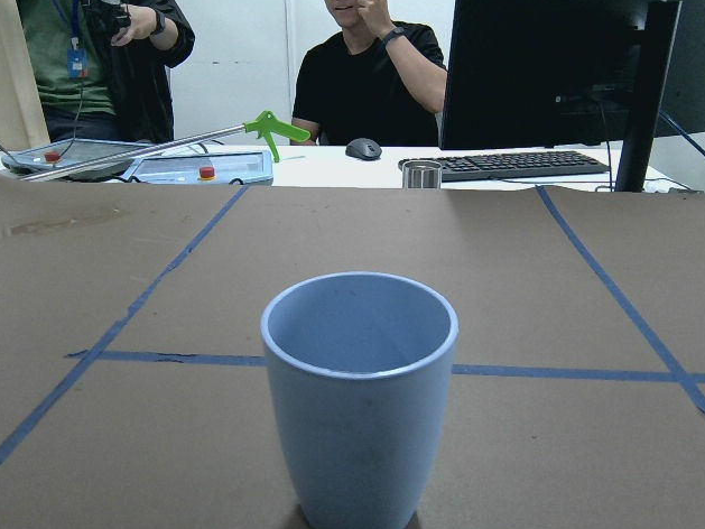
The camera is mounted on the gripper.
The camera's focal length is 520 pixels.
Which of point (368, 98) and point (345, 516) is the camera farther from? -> Point (368, 98).
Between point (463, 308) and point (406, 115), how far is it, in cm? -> 125.4 cm.
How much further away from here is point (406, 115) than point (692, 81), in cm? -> 74.4 cm.
